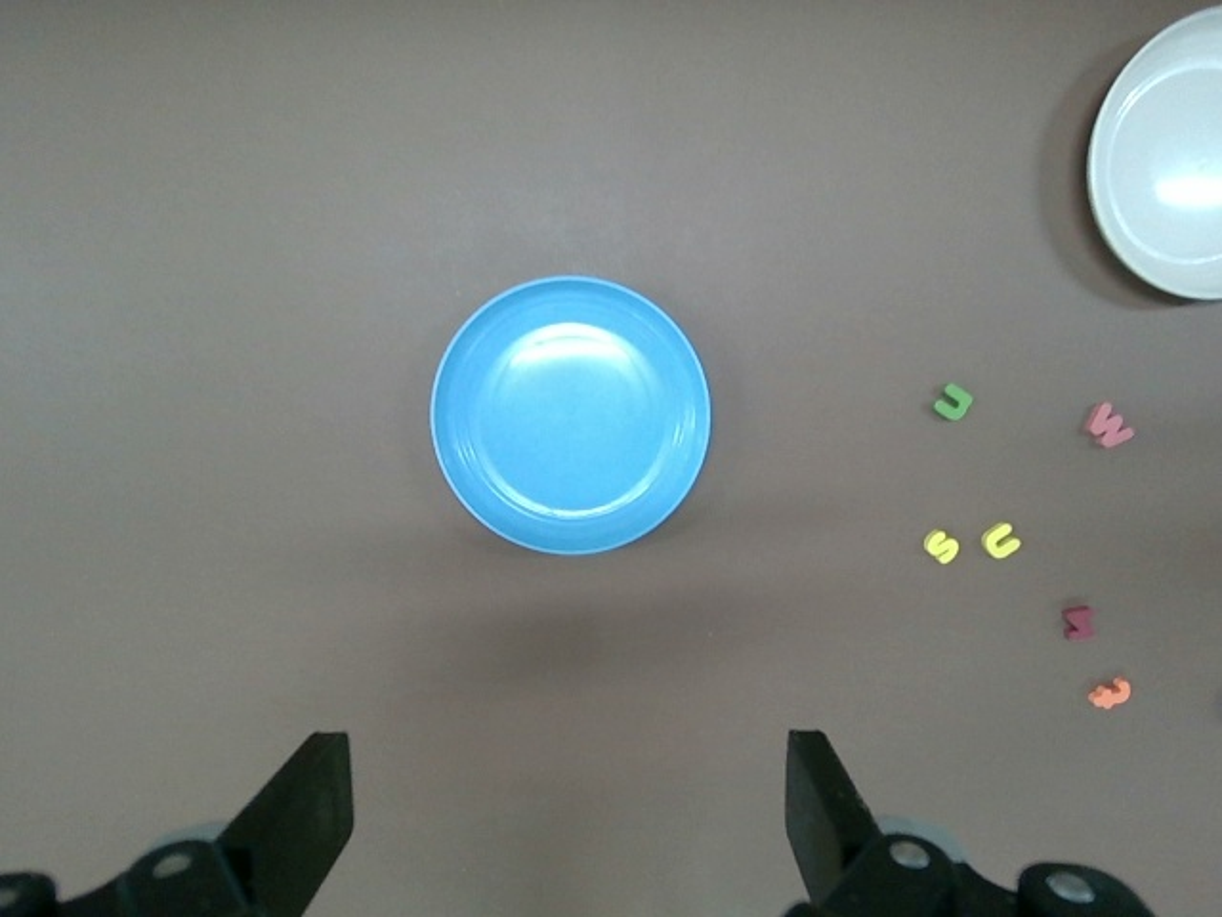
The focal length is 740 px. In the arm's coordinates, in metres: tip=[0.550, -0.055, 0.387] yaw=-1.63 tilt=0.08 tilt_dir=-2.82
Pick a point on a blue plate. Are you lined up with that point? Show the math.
Blue plate: at (569, 415)
Spot straight below the gripper: (586, 465)
Gap right in the picture ~ -0.011 m
Gap up in the picture ~ 0.037 m
Picture right, in the arm's axes = (cos(yaw), sin(yaw)) = (cos(-1.63), sin(-1.63)) = (-0.059, -0.998)
Picture up, in the arm's axes = (-sin(yaw), cos(yaw)) = (0.998, -0.059)
Move = gap right * picture right + gap up * picture up = -0.011 * (-0.059, -0.998) + 0.037 * (0.998, -0.059) = (0.038, 0.009) m
Target = tip + move = (0.550, -0.055) + (0.038, 0.009) = (0.588, -0.046) m
Distance to move = sqrt(0.038**2 + 0.009**2) = 0.039 m
Lined up (within 0.02 m)? 0.039 >= 0.02, so no
